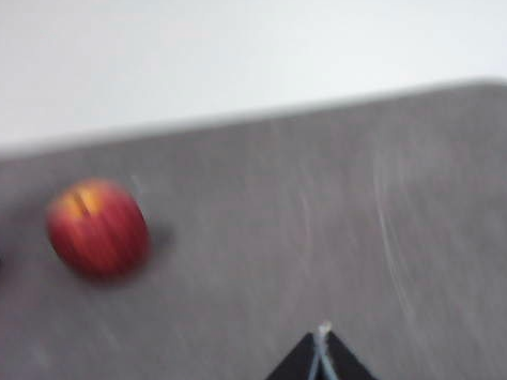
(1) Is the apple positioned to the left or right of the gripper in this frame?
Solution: Left
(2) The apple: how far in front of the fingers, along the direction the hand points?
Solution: ~24.1 centimetres
